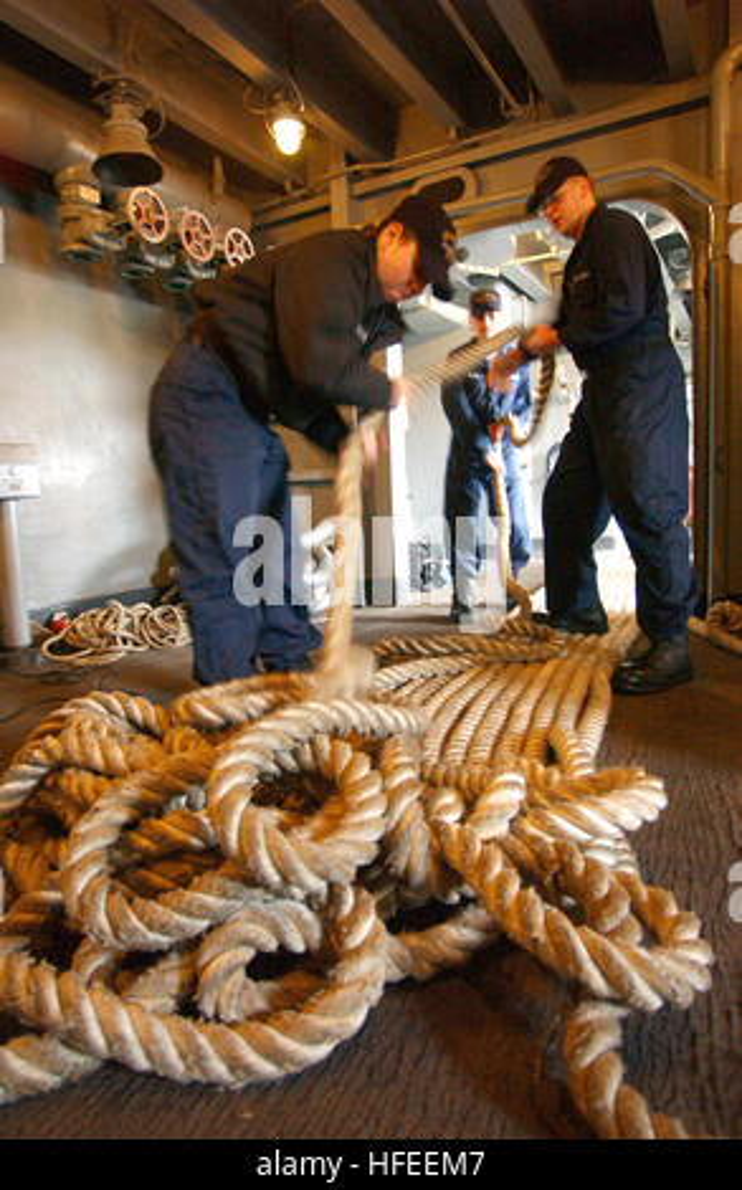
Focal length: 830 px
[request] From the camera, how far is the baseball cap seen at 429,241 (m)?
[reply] Looks like 2.085 meters.
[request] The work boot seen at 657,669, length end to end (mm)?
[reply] 242 millimeters end to end.
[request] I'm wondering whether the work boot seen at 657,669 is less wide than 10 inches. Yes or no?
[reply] Yes.
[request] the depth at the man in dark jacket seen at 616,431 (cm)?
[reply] Close to 241.0 centimeters.
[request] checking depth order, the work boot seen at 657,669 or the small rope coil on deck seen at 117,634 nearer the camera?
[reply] The work boot is closest.
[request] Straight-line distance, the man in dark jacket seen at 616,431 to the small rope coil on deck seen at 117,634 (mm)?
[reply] That's roughly 2119 millimeters.
